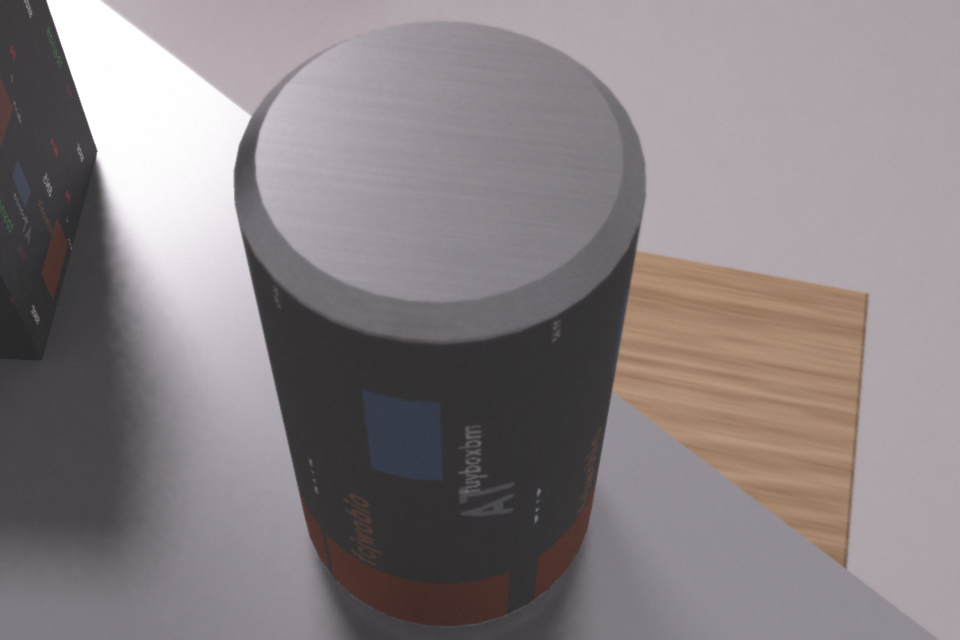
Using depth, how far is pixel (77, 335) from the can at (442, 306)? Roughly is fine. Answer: About 7 inches, straight-line.
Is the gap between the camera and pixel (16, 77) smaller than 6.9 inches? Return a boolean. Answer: false
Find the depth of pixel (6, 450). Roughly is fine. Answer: It's about 13 inches away.
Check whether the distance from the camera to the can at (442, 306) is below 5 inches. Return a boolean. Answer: false
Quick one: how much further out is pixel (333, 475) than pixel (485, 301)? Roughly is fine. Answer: It's 2 inches deeper.
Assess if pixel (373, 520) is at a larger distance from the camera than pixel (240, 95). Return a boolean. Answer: false
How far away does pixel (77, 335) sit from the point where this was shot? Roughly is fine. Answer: I'd estimate 13 inches.
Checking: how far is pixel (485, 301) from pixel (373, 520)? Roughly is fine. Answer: They're about 3 inches apart.
